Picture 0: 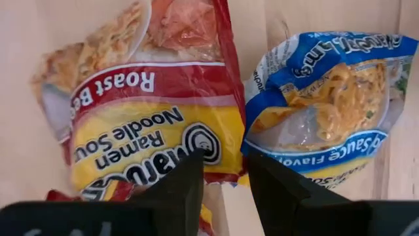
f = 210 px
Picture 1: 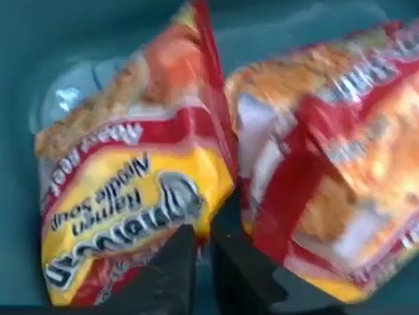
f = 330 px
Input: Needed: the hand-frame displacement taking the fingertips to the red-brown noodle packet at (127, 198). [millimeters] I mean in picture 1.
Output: left 29, up 4 and forward 20
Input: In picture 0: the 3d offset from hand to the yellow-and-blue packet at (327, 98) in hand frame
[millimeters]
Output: right 47, up 29 and forward 4
